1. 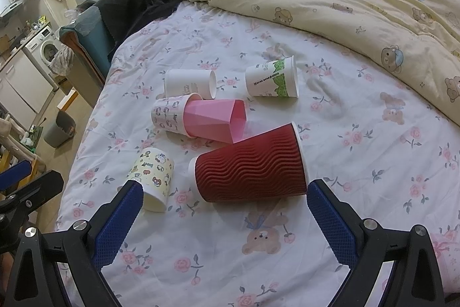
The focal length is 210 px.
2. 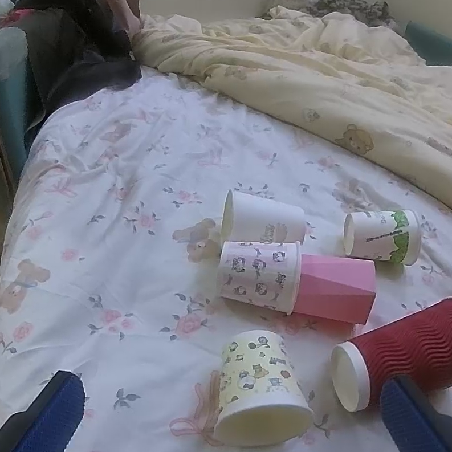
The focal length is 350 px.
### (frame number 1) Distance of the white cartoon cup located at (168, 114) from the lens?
About 312 mm.

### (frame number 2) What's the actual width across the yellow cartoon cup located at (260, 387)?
About 57 mm.

